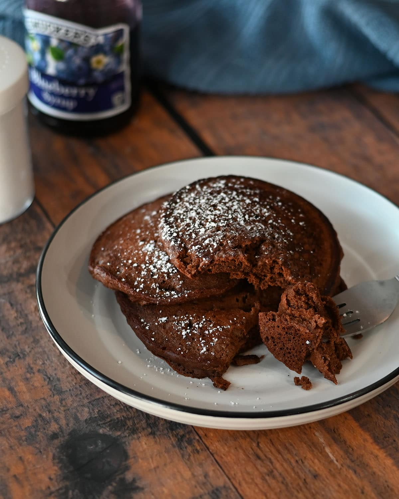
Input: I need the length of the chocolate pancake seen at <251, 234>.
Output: 10 cm
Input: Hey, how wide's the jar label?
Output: 8 cm
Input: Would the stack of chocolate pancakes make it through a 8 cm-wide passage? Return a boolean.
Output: false
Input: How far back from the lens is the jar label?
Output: 59 cm
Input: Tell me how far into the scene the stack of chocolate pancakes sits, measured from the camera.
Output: 45 cm
